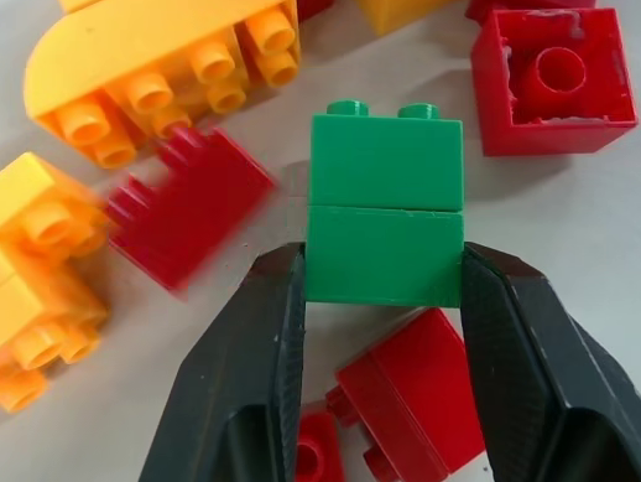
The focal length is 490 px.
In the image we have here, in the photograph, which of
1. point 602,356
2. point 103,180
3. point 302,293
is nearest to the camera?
point 602,356

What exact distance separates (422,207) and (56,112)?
0.080 metres

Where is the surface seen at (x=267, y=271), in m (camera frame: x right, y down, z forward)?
(-0.009, 0.005, 0.082)

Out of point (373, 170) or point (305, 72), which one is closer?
point (373, 170)

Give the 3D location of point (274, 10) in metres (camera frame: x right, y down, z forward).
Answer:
(-0.010, -0.052, 0.110)

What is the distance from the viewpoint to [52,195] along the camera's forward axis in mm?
106

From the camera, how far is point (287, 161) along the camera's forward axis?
12.7cm

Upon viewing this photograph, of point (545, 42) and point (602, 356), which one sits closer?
point (602, 356)

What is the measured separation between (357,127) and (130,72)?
5.0 cm

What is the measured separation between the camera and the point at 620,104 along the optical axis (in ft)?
0.349

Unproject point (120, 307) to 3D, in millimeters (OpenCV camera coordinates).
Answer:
(-49, 16, 122)

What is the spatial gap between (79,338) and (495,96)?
112 mm

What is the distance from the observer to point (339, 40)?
136 millimetres

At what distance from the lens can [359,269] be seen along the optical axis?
96 millimetres

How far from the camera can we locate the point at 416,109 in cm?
10.0

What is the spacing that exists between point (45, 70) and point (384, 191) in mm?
77

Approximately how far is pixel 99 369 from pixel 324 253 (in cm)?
6.5

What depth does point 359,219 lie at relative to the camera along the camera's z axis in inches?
3.79

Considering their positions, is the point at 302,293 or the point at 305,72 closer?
the point at 302,293

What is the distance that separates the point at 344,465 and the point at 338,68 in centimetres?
10.0

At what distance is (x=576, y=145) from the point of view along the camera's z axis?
116mm

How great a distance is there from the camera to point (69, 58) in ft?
0.350

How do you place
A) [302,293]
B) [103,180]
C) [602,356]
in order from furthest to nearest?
[103,180]
[302,293]
[602,356]
